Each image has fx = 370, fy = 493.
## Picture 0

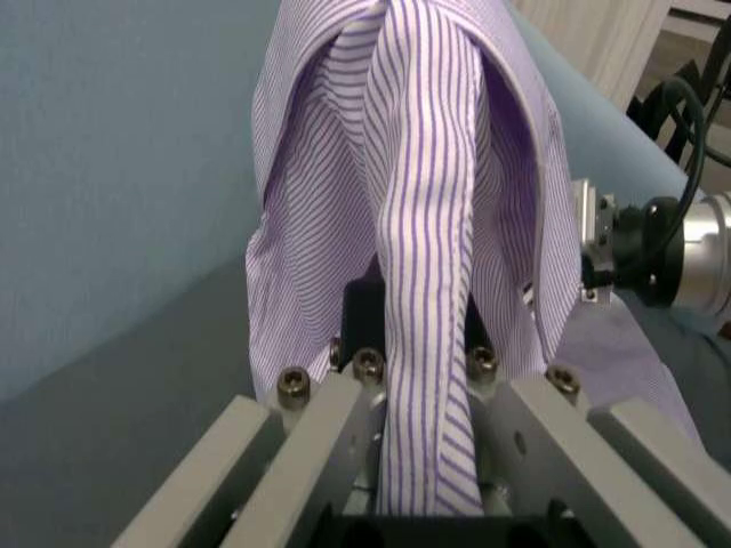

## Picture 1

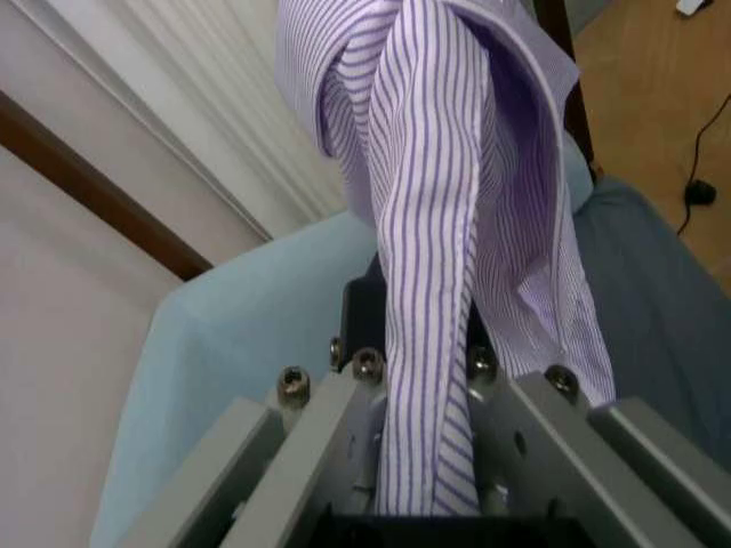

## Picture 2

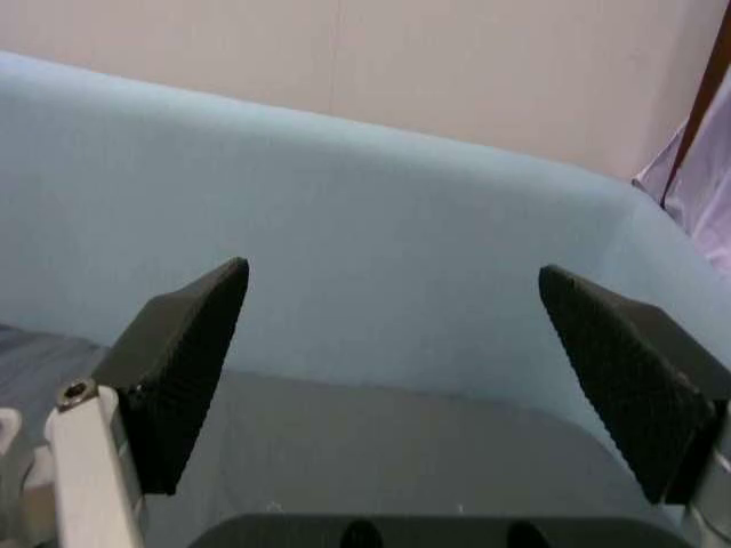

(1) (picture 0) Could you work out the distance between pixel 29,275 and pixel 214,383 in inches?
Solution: Approximately 8.2 in.
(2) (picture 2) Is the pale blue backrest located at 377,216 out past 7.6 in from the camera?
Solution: Yes.
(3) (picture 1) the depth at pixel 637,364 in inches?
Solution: Approximately 17.9 in.
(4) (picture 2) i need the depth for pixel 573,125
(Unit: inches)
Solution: Approximately 27.2 in.
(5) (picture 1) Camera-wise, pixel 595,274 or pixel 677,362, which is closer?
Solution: Pixel 677,362.
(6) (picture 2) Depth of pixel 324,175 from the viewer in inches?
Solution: Approximately 14.3 in.
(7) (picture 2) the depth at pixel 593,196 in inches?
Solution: Approximately 15.1 in.
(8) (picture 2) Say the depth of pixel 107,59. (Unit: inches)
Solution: Approximately 24.4 in.
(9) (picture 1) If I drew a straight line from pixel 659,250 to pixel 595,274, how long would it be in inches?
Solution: Approximately 3.1 in.
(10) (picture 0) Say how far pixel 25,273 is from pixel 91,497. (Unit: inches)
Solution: Approximately 7.6 in.
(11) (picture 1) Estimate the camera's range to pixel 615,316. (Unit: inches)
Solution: Approximately 19.4 in.
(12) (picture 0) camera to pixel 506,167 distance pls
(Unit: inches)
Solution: Approximately 5.4 in.
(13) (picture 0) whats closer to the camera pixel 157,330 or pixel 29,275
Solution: Pixel 29,275.
